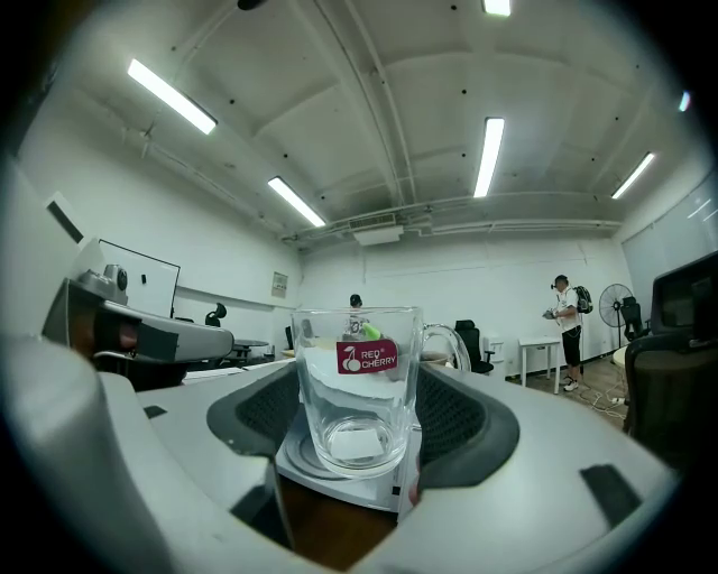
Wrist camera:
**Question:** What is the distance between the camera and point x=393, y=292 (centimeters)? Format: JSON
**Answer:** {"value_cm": 356.1}

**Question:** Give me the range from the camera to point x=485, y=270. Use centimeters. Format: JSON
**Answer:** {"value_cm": 291.2}

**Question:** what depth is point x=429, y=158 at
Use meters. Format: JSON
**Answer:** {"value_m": 2.349}

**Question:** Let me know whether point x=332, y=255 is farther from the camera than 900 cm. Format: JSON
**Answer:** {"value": false}

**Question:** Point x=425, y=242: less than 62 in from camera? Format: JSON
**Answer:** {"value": false}

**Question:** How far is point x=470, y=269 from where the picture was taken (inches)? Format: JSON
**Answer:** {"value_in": 119.5}

